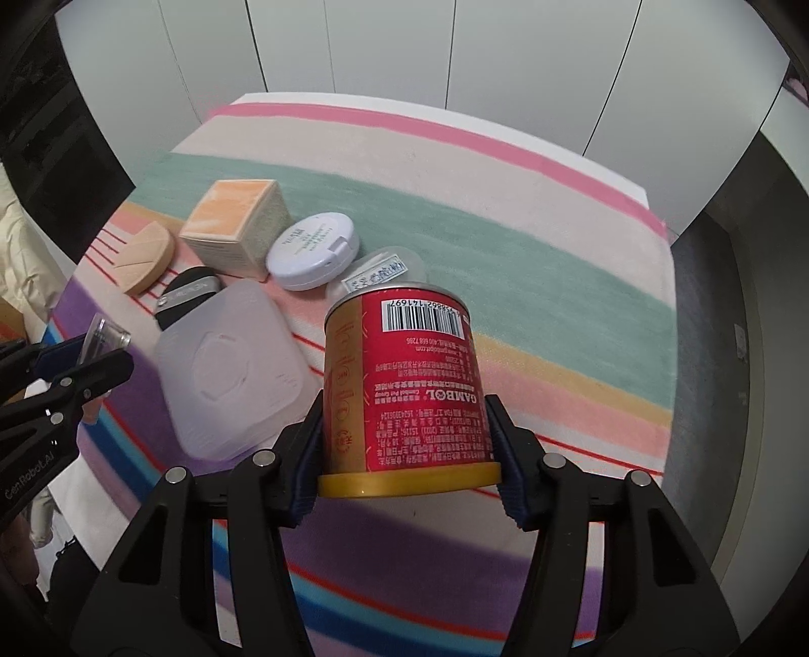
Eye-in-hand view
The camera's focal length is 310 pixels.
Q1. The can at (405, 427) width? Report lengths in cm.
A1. roughly 5 centimeters

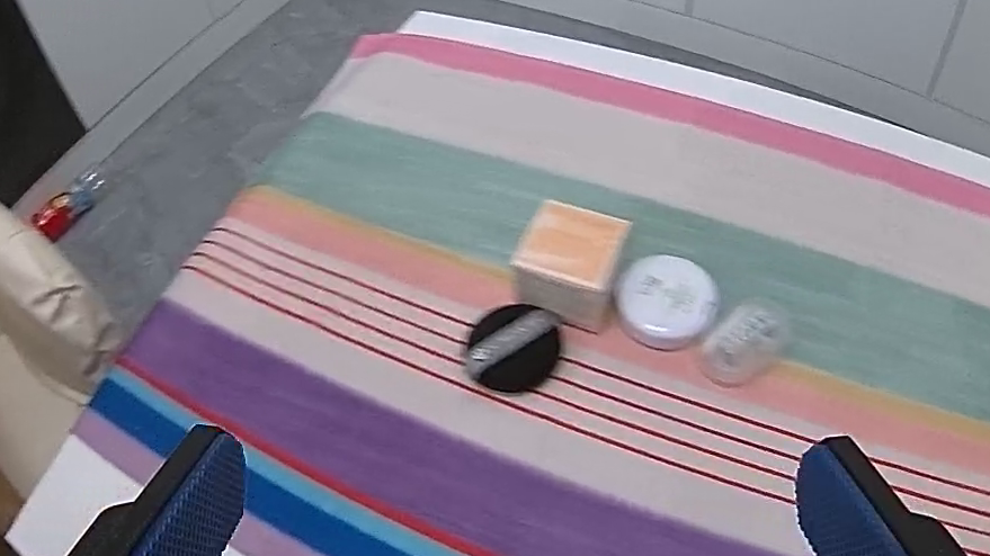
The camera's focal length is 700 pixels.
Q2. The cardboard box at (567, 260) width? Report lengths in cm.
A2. roughly 6 centimeters

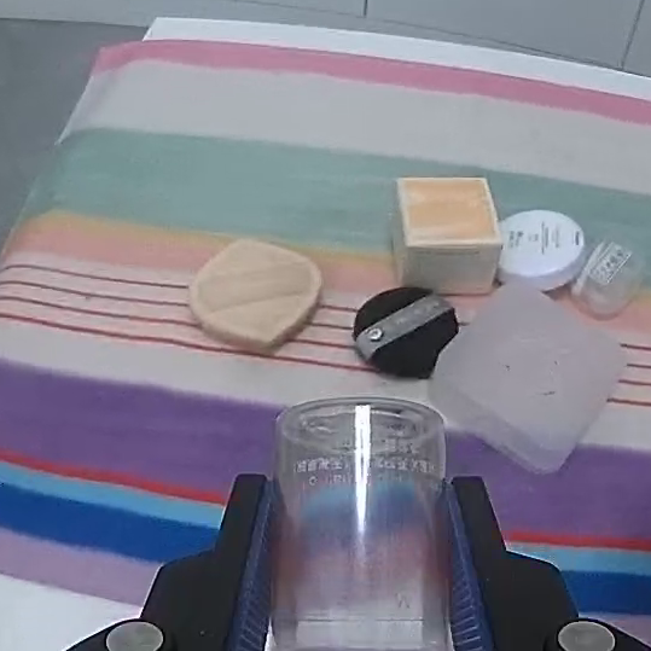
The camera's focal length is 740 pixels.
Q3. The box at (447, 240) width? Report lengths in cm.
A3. roughly 6 centimeters

